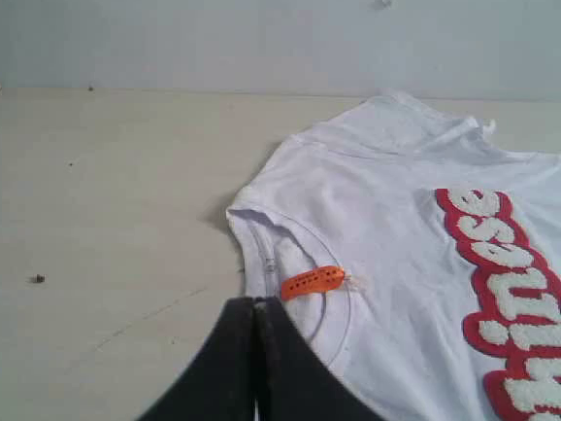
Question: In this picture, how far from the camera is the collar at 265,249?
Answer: 400 mm

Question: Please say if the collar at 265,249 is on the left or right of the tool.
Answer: right

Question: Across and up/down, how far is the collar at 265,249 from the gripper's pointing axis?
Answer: right: 13 mm; down: 103 mm

